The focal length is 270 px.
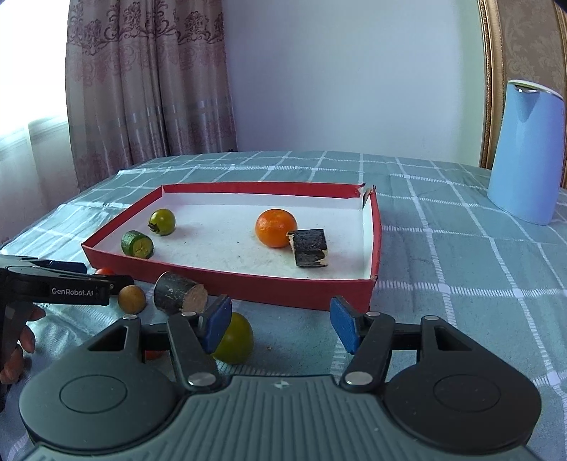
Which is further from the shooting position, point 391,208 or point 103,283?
point 391,208

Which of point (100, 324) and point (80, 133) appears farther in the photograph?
point (80, 133)

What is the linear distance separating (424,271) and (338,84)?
1031 millimetres

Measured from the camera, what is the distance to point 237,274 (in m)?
0.20

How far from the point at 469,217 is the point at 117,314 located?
1.483ft

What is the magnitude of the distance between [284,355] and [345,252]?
133 millimetres

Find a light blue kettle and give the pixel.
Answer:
(526, 153)

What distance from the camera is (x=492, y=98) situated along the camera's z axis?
616 mm

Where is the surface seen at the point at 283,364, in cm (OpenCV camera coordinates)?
(0.0, 8.9, 16.3)

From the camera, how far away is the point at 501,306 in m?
0.18

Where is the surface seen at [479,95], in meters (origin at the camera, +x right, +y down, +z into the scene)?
(0.734, -0.513, 0.708)

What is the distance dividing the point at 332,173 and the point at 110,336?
47.7 cm

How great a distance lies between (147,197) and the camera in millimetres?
370

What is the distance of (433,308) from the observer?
0.624ft

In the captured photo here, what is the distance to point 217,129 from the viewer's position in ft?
4.38

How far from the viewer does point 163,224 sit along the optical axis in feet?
1.02

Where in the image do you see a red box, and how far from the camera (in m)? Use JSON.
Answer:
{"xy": [248, 283], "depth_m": 0.200}

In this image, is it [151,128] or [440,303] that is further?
[151,128]

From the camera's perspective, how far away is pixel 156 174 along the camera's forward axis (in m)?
0.59

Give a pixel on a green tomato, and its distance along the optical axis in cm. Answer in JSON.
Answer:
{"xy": [234, 338], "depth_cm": 15.3}
